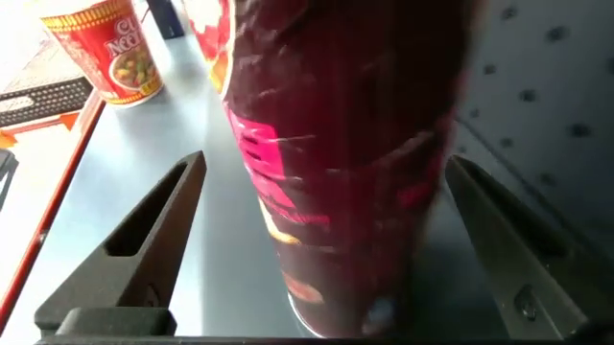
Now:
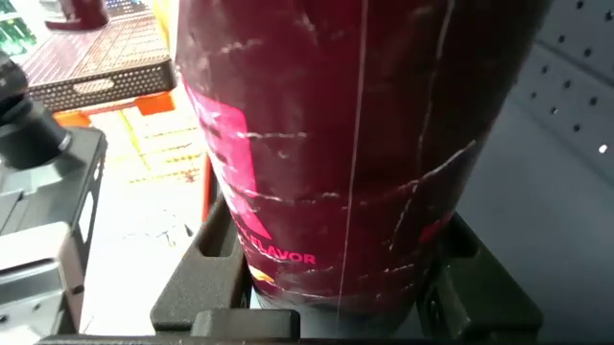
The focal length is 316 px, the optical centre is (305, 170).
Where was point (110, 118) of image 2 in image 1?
[36, 135]
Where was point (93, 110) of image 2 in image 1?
[16, 129]
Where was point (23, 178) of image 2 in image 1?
out of view
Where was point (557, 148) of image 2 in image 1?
hidden
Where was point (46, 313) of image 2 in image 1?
out of view
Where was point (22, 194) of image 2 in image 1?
out of view
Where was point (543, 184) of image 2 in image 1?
hidden
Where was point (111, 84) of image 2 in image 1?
[30, 102]
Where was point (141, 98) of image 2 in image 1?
[64, 115]
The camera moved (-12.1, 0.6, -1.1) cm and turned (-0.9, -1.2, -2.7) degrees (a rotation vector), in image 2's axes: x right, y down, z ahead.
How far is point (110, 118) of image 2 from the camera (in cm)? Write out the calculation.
Same point in image 1: (36, 135)
Lens distortion: small
With the camera's turn undone = (36, 135) rotated by (0.9, 1.2, 2.7) degrees = (49, 118)
Shift in x = 49 − 110 = -61 px
Pixels from centre = 49 − 305 = -256 px
Depth = (focal length × move right − pixels from centre × move ahead) / shift = (316 × (-12.1) − (-256) × (-1.1)) / (-61) = (-3823.6 − 281.6) / (-61) = -4105.2 / (-61) = 67.3 cm
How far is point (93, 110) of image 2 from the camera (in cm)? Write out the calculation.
Same point in image 1: (16, 129)
Lens distortion: small
With the camera's turn undone = (16, 129) rotated by (0.9, 1.2, 2.7) degrees = (30, 112)
Shift in x = 30 − 93 = -63 px
Pixels from centre = 30 − 305 = -275 px
Depth = (focal length × move right − pixels from centre × move ahead) / shift = (316 × (-12.1) − (-275) × (-1.1)) / (-63) = (-3823.6 − 302.5) / (-63) = -4126.1 / (-63) = 65.5 cm
